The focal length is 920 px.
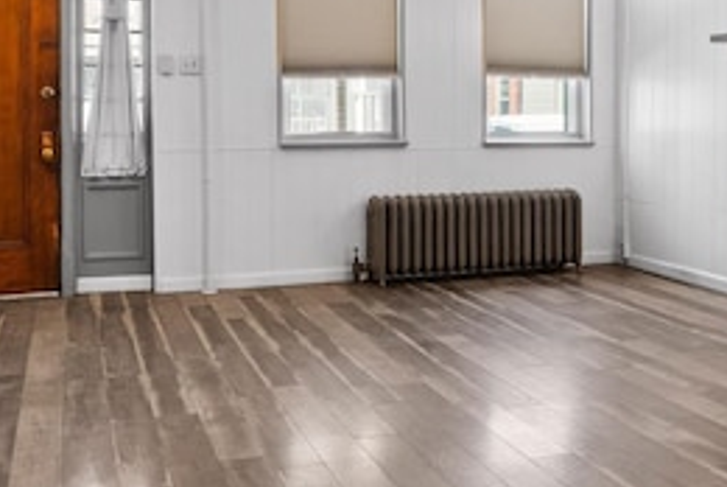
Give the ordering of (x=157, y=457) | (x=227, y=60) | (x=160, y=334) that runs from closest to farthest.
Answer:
(x=157, y=457)
(x=160, y=334)
(x=227, y=60)

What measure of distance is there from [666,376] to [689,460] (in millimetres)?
1072

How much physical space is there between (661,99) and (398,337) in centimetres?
307

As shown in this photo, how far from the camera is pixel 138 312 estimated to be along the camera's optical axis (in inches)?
230

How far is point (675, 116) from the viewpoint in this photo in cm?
663

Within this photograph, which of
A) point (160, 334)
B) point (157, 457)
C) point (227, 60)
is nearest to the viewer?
point (157, 457)

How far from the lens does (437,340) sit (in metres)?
5.05

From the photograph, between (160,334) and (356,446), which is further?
(160,334)

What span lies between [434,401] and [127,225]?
320 centimetres

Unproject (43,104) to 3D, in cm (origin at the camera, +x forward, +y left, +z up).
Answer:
(613, 211, 93)

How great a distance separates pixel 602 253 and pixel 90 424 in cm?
478

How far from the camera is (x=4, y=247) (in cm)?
619

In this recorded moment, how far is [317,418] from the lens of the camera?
3.79 m

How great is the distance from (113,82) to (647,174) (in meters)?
4.01

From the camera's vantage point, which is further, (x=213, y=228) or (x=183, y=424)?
(x=213, y=228)

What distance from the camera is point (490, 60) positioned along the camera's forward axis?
7002 millimetres

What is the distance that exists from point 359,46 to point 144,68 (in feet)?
5.05

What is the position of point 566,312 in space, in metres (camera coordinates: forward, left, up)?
(5.70, -1.24, -0.40)

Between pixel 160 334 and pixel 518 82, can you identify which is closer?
pixel 160 334

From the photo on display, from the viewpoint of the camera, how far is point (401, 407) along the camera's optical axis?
3910mm

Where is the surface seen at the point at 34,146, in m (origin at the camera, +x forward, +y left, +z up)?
(6.15, 2.16, 0.65)

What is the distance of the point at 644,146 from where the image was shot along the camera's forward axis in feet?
23.2

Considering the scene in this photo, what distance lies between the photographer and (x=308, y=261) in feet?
22.2
